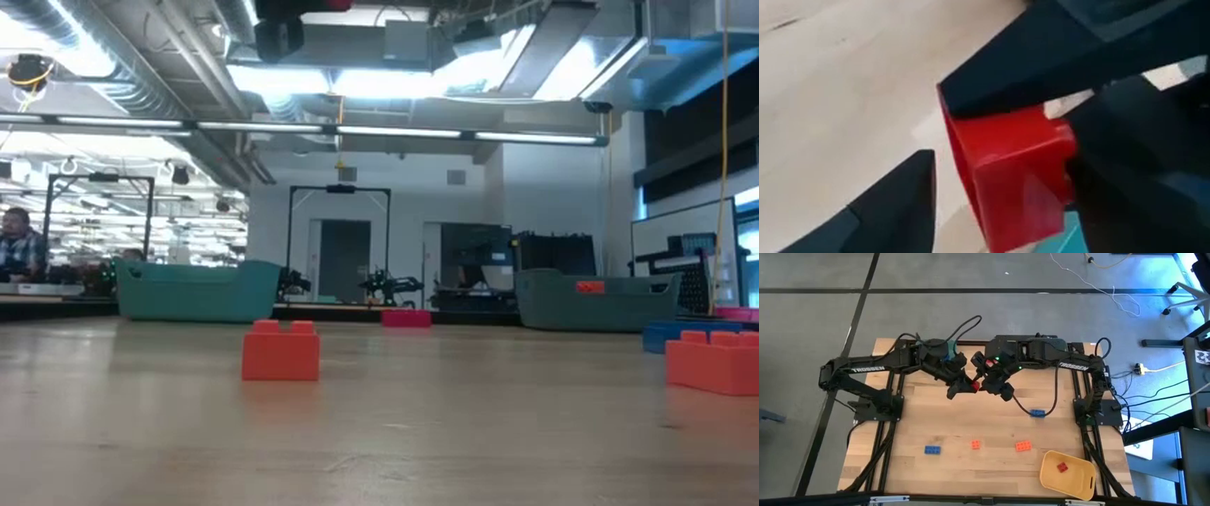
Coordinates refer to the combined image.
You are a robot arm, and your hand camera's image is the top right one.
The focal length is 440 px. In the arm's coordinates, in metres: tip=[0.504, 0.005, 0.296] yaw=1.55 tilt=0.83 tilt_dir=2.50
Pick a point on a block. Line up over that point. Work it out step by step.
Block: at (1011, 177)
Where the gripper would land: (999, 177)
Gap right in the picture: about -0.004 m
Gap up in the picture: about -0.001 m
Picture right, in the arm's axes = (cos(yaw), sin(yaw)) = (cos(1.55), sin(1.55)) = (0.021, 1.000)
Picture up, in the arm's axes = (-sin(yaw), cos(yaw)) = (-1.000, 0.021)
Move = gap right * picture right + gap up * picture up = -0.004 * (0.021, 1.000) + (-0.001) * (-1.000, 0.021) = (0.001, -0.004) m
New position = tip + move = (0.504, 0.005) + (0.001, -0.004) = (0.505, 0.001) m
Length of the move = sqrt(0.001^2 + (-0.004)^2) = 0.004 m
Lined up already (within 0.02 m)? 0.004 < 0.02, so yes
